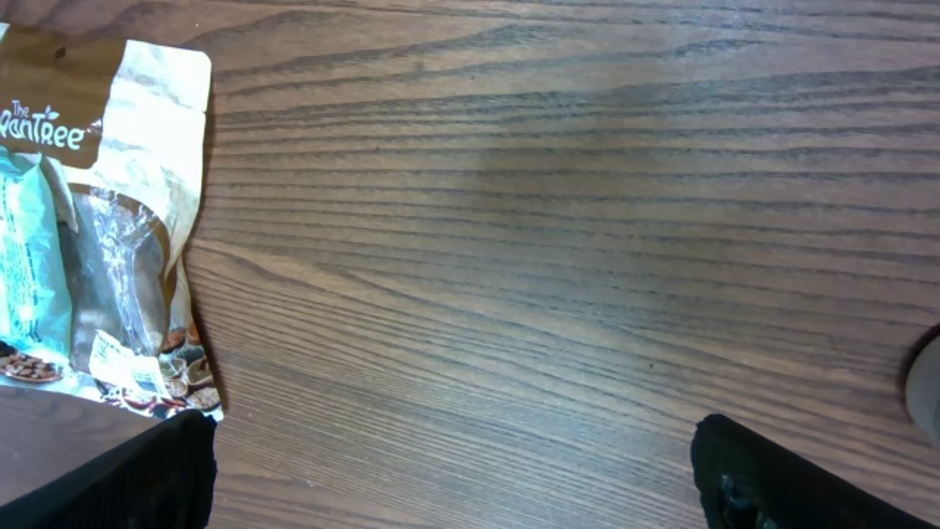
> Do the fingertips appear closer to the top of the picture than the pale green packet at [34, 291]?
No.
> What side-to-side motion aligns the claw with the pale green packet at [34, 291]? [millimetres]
The lateral shift required before the jaws line up with the pale green packet at [34, 291] is 238 millimetres left.
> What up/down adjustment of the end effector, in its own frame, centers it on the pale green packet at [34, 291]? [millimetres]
The up/down offset of the pale green packet at [34, 291] from the tool axis, in the gripper's frame, is 51 millimetres down.
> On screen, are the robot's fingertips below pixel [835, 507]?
No.
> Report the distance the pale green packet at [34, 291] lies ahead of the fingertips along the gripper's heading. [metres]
To be level with the pale green packet at [34, 291], the gripper must still advance 0.155 metres.
